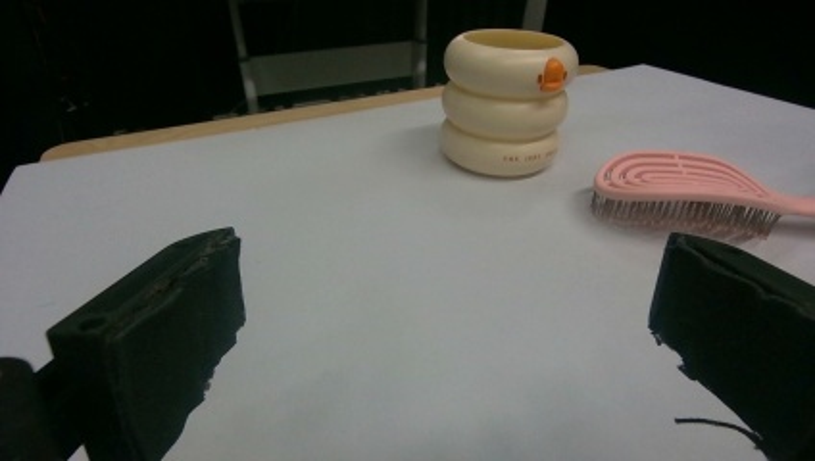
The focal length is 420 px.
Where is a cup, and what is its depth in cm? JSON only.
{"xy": [510, 68], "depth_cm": 29.3}
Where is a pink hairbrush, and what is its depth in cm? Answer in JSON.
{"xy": [664, 189], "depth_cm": 27.1}
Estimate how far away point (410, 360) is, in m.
0.198
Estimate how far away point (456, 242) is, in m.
0.273
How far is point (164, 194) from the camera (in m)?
0.316
